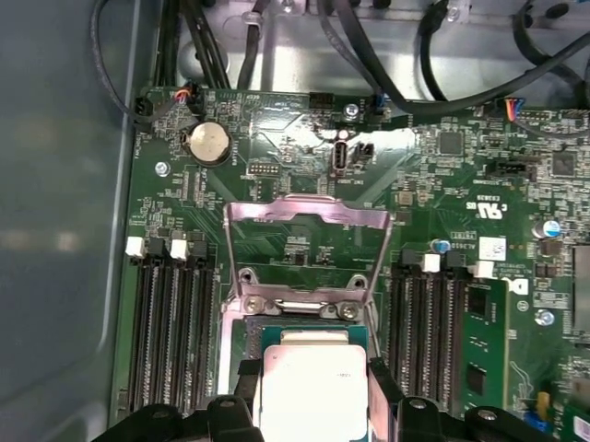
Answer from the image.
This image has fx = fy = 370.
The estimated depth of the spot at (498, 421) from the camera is 4 in.
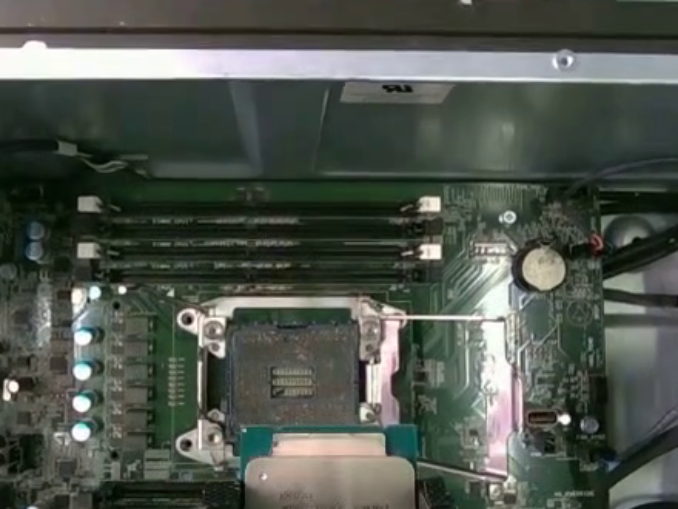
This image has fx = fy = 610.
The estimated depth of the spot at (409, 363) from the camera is 11 in.
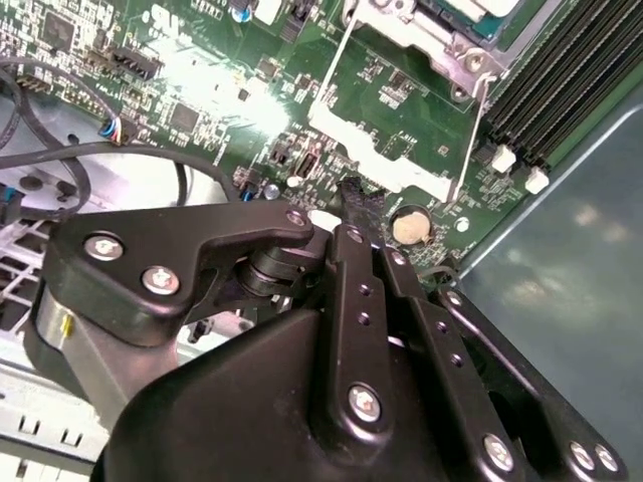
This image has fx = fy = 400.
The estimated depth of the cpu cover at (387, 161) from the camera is 5 in.
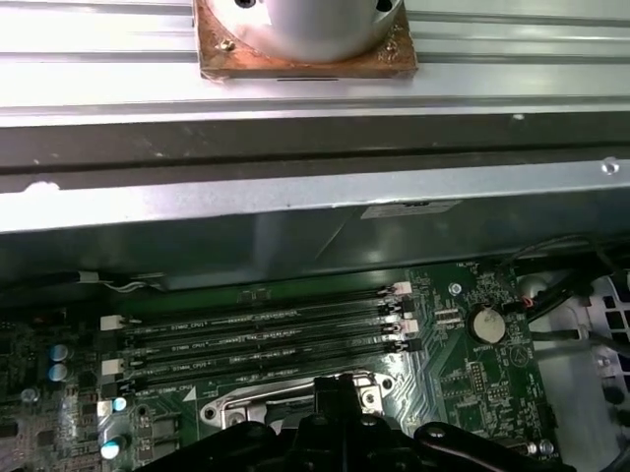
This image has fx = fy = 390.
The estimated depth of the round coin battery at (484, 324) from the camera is 9 in.
